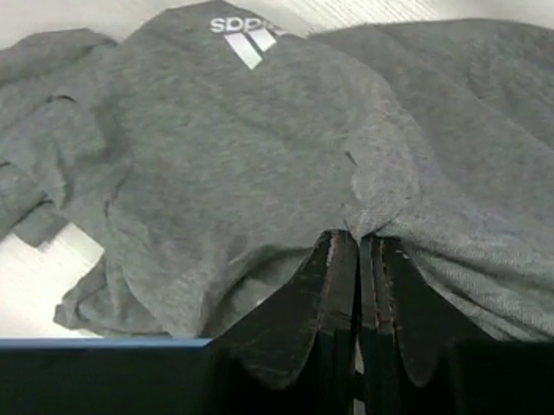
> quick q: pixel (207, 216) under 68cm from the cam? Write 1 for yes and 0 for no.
1
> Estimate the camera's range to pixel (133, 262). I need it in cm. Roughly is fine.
The depth is 37cm.
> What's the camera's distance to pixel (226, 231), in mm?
Approximately 366mm.
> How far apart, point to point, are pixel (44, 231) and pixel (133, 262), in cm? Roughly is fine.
It comes to 9cm.
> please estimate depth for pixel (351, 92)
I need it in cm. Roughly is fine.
Looks like 34cm.
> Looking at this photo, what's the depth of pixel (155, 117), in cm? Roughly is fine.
Approximately 38cm.
